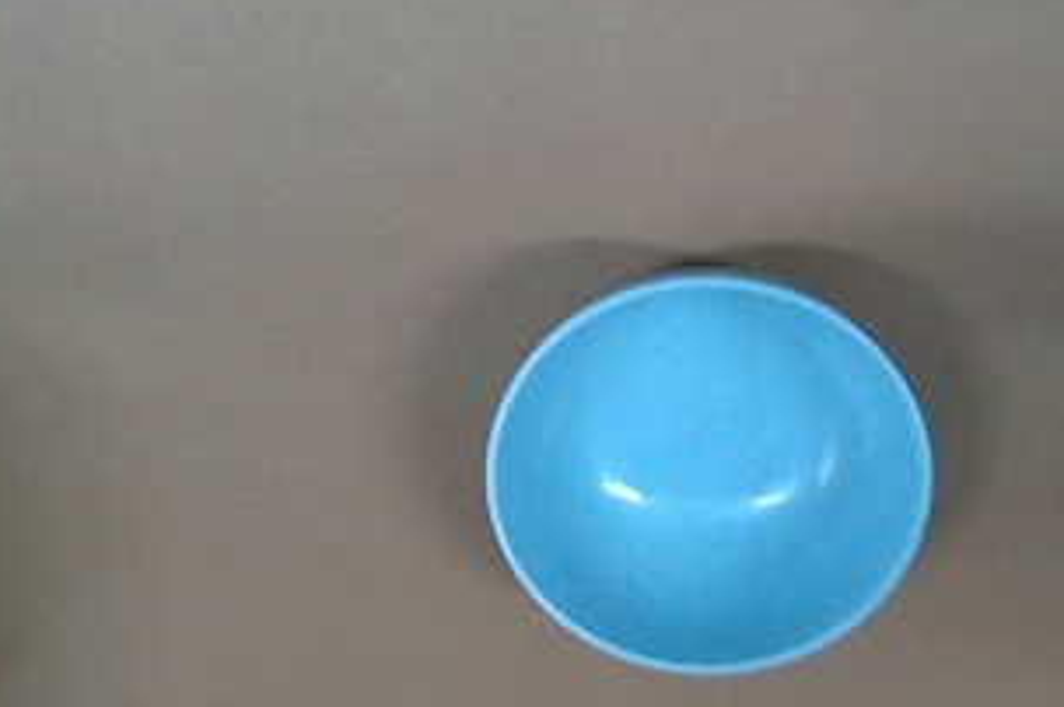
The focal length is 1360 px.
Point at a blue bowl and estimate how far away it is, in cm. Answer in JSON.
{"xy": [708, 453], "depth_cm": 45.9}
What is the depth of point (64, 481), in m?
0.483
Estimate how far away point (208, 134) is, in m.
0.430
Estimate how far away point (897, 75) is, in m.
0.415
